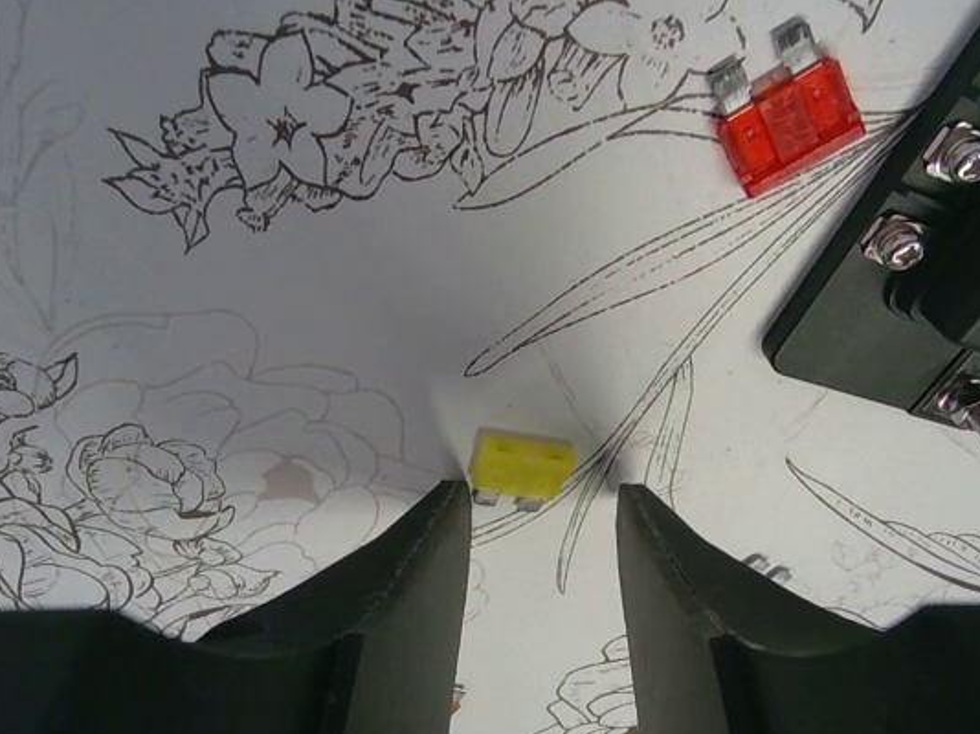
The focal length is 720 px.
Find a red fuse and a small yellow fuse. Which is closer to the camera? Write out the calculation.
Red fuse: at (782, 122), depth: about 10.4 cm
Small yellow fuse: at (525, 467), depth: about 14.3 cm
Comparison: 10.4 < 14.3
Closer to the camera: red fuse
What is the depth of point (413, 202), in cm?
10.9
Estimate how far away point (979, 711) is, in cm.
3.2
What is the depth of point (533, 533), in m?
0.163
